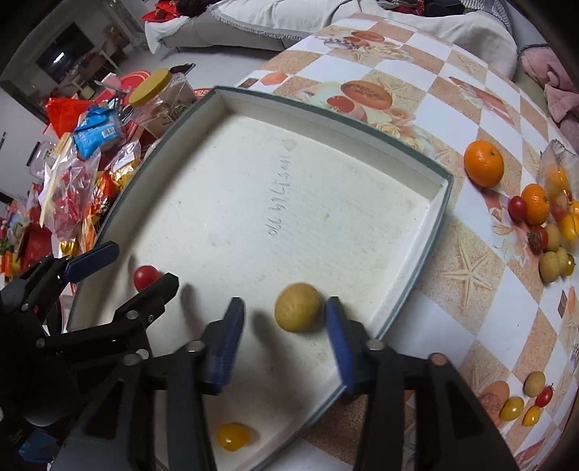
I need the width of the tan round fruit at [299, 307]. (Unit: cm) 2.4
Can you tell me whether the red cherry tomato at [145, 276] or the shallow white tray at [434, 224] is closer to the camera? shallow white tray
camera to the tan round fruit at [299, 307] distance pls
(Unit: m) 0.110
